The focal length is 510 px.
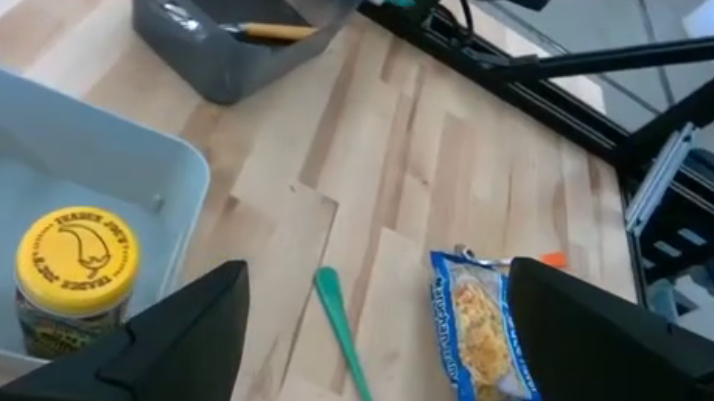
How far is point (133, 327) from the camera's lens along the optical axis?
73mm

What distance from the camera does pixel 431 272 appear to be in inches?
17.75

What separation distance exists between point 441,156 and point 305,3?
22.2 centimetres

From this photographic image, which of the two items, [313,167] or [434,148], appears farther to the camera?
[434,148]

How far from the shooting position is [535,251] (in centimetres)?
53.5

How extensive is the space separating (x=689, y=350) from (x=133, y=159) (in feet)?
1.01

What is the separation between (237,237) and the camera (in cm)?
37.8

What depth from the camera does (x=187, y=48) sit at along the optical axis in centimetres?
40.1

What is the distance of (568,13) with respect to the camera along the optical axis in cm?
300.4

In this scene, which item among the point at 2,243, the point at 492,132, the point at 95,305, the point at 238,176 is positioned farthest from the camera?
the point at 492,132

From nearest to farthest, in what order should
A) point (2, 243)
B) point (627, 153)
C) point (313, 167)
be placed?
point (2, 243), point (313, 167), point (627, 153)

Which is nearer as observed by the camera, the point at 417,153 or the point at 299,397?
the point at 299,397

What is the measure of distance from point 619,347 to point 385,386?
32.3cm

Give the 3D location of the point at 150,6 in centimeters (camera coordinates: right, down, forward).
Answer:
(-16.8, -15.7, 39.7)

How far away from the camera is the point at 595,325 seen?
0.256 ft

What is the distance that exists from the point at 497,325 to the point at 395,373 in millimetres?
85

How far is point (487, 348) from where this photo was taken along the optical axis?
378mm

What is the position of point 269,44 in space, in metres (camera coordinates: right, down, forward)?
(-0.087, -0.155, 0.493)

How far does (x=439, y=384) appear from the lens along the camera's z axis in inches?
15.63

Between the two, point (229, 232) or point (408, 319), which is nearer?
point (229, 232)

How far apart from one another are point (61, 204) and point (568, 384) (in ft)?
1.09

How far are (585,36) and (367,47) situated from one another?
2819 mm

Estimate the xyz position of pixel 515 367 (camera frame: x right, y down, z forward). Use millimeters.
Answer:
(117, 123, 379)
